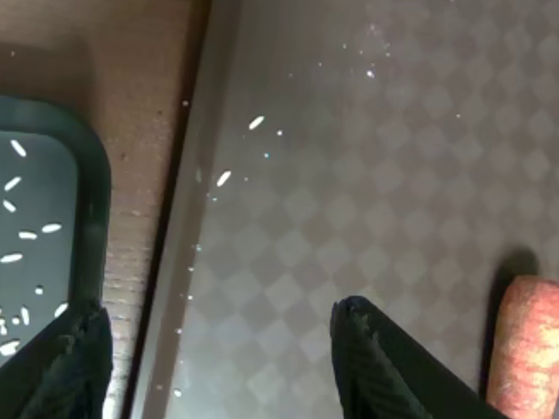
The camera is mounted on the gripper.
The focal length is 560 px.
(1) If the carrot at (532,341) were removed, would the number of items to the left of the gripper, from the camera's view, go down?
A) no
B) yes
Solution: A
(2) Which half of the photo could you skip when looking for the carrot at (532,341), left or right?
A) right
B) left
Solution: B
